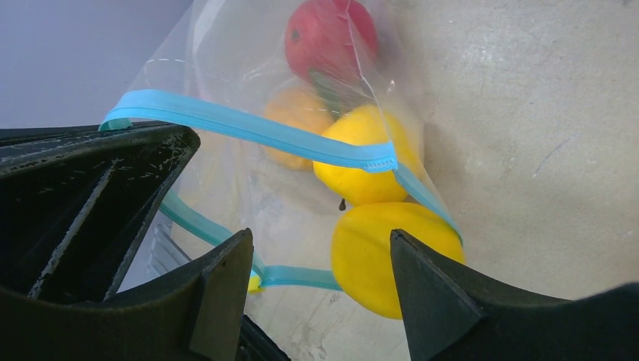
> Can you confirm the jaws are lined up with the glossy yellow toy lemon at pixel (360, 247) to within 1 centimetre? Answer yes or no.
No
> How far forward must the end effector still travel before its fingertips come level with the glossy yellow toy lemon at pixel (360, 247)? Answer in cm. Use a full sentence.
To be level with the glossy yellow toy lemon at pixel (360, 247), the gripper must still advance 1.4 centimetres.
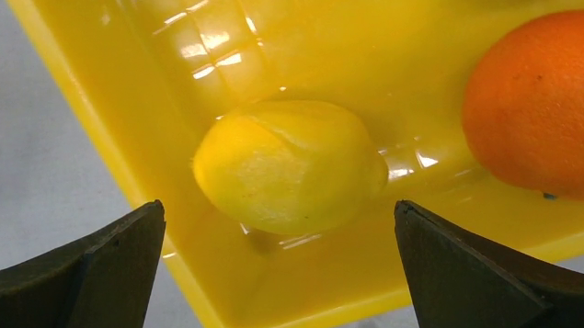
> Can you confirm the jaws are lined up with the yellow tray at pixel (188, 20) to within 4 centimetres? Answer yes or no.
No
> How far forward must the end effector still travel before its fingertips come level with the yellow tray at pixel (188, 20)? Answer in cm. Use a full sentence.
To be level with the yellow tray at pixel (188, 20), the gripper must still advance 10.8 centimetres.
